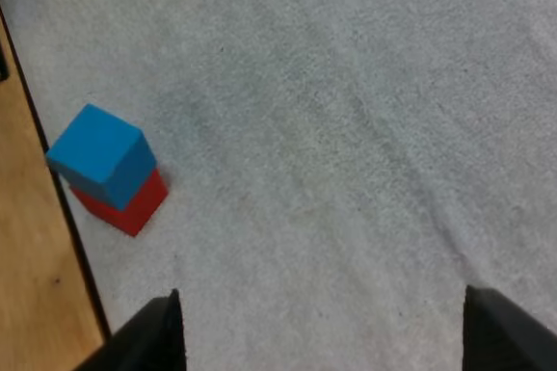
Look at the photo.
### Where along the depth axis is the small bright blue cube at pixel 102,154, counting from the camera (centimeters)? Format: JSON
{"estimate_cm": 32.3}

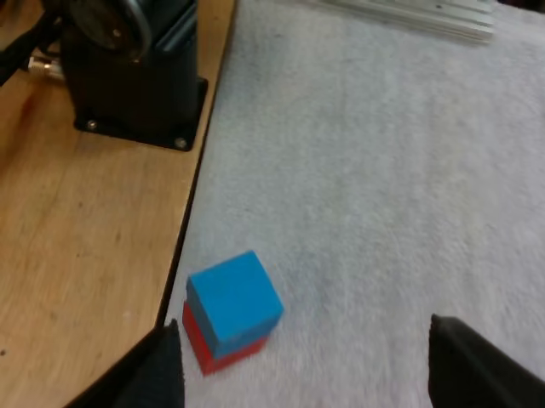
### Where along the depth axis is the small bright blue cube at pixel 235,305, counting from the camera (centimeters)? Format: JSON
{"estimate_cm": 26.6}

